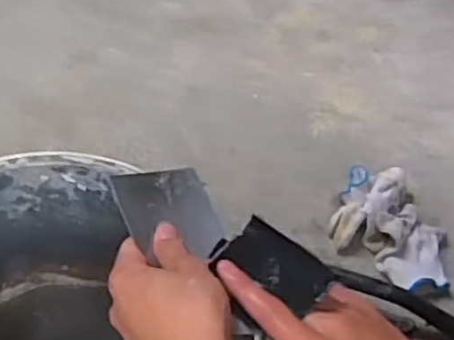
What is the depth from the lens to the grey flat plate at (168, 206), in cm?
48.4
